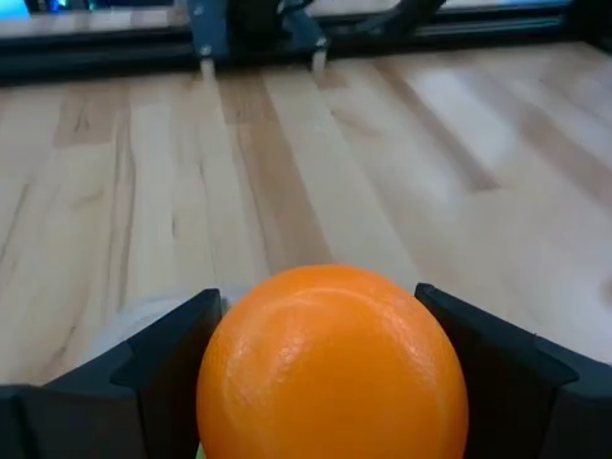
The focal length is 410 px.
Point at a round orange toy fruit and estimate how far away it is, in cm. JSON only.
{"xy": [330, 374], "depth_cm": 6.8}
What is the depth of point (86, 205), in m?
0.27
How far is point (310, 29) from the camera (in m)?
0.41
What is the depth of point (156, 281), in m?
0.22
